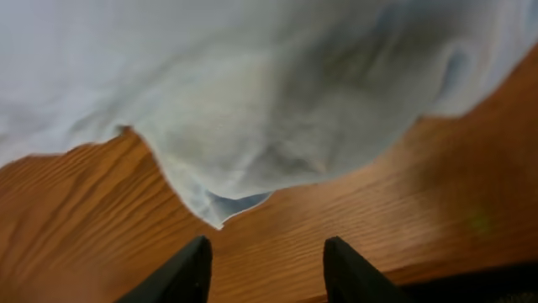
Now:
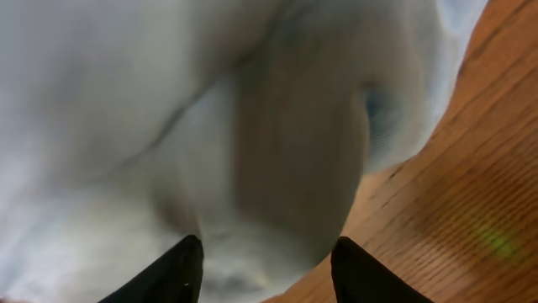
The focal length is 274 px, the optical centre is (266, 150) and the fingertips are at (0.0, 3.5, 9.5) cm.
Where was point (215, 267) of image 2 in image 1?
[290, 147]
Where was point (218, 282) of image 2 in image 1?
[287, 159]
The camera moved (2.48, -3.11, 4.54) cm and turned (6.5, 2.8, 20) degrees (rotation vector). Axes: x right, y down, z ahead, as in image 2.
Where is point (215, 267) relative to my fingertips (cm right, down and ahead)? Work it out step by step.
In image 1: (290, 147)
Lens distortion: small
Corrected for the turn = (290, 147) rotated by (-6.5, -2.8, -20) degrees = (280, 172)
Shift in y = 172 - 267 = -95 px
Pixels from centre = 172 - 150 = 22 px
Depth = (focal length * move down - pixels from centre * move ahead) / shift = (274 * (-3.11) - 22 * 4.54) / (-95) = (-852.14 - 99.88) / (-95) = -952.02 / (-95) = 10.0 cm
Right of the camera = (x - centre x) * depth / focal length = (215 - 266) * 10.0 / 274 = -1.9 cm
Down from the camera = (y - centre y) * depth / focal length = (267 - 150) * 10.0 / 274 = 4.3 cm
Offset = (right, down, depth) - fingertips = (-1.9, 4.3, 10.0) - (0.0, 3.5, 9.5) = (-1.9, 0.8, 0.5) cm
Would closing now pinch that exact spot? yes
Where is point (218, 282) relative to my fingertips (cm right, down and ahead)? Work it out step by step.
In image 1: (287, 159)
Lens distortion: small
Corrected for the turn = (287, 159) rotated by (-6.5, -2.8, -20) degrees = (281, 184)
Shift in y = 184 - 282 = -98 px
Pixels from centre = 184 - 150 = 34 px
Depth = (focal length * move down - pixels from centre * move ahead) / shift = (274 * (-3.11) - 34 * 4.54) / (-98) = (-852.14 - 154.36) / (-98) = -1006.5 / (-98) = 10.3 cm
Right of the camera = (x - centre x) * depth / focal length = (218 - 266) * 10.3 / 274 = -1.8 cm
Down from the camera = (y - centre y) * depth / focal length = (282 - 150) * 10.3 / 274 = 5.0 cm
Offset = (right, down, depth) - fingertips = (-1.8, 5.0, 10.3) - (0.0, 3.5, 9.5) = (-1.8, 1.5, 0.8) cm
Would closing now pinch that exact spot? maybe
